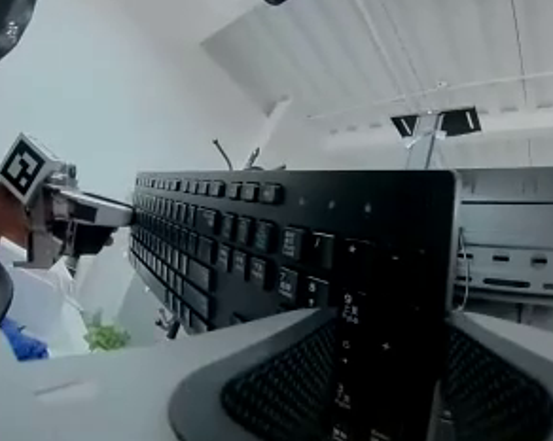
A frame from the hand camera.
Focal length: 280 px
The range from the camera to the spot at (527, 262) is 35.1 cm.
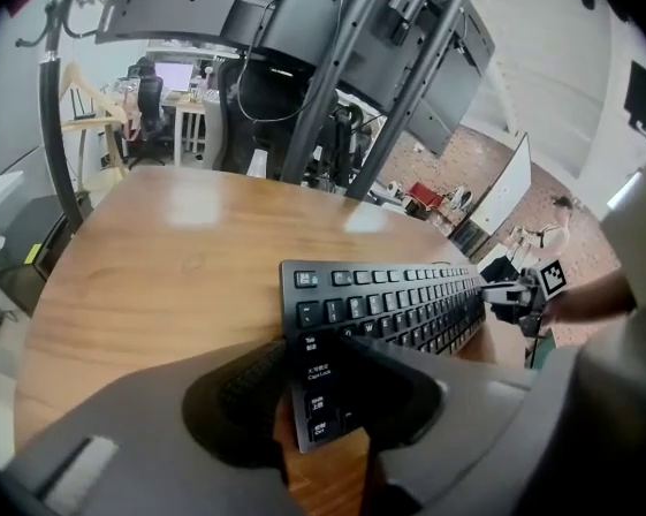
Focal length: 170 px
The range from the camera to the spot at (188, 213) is 19.0 cm.
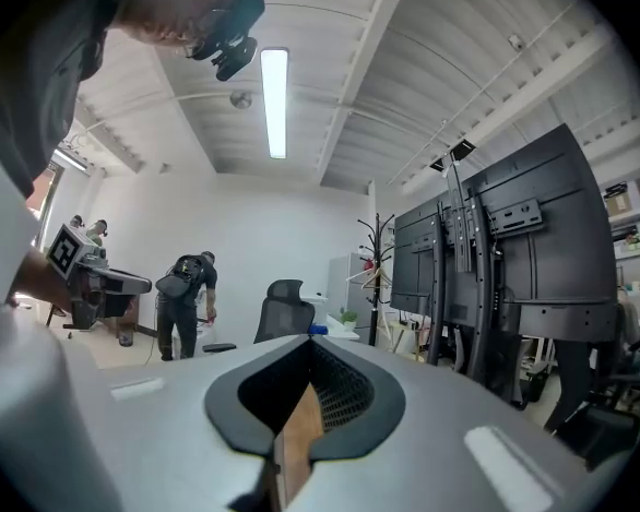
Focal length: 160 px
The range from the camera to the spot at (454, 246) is 57.2 cm.
